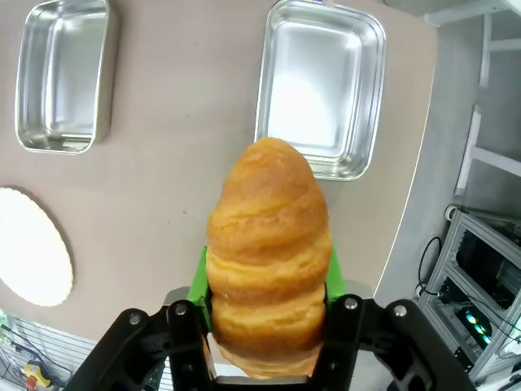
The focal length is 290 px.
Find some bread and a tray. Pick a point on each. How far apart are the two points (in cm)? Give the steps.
Bread: pixel (270, 248), depth ≈ 9.7 cm
Tray: pixel (324, 52), depth ≈ 31.0 cm
Gap in the image plane ≈ 20.3 cm
Depth gap = 31.0 - 9.7 = 21.3 cm
Distance = √(gap in the image plane² + depth gap²) = √(20.3² + 21.3²) = 29.4 cm
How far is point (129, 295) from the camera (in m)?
0.411
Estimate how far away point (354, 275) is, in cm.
41.3
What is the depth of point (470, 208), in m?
1.351
